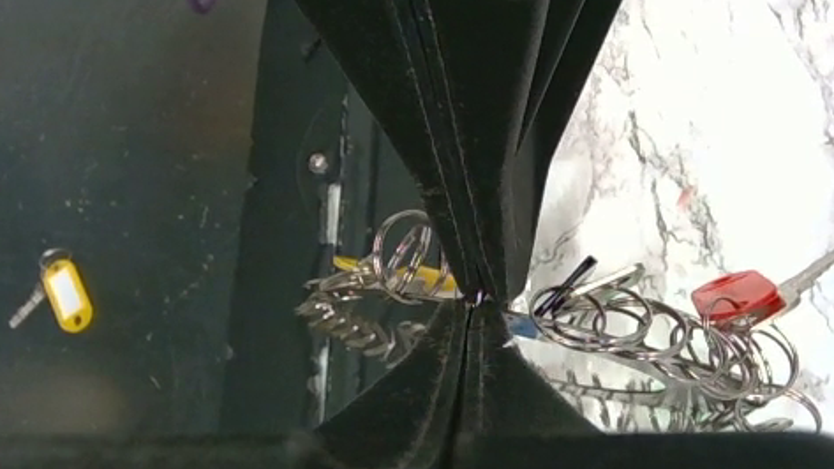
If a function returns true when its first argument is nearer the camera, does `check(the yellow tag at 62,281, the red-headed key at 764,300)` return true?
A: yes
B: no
B

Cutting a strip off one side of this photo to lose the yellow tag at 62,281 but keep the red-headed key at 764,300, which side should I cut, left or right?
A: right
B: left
B

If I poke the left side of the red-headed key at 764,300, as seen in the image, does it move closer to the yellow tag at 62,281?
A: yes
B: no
B

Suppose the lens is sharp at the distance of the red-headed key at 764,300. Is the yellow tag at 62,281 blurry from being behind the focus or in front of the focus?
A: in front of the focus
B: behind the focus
B

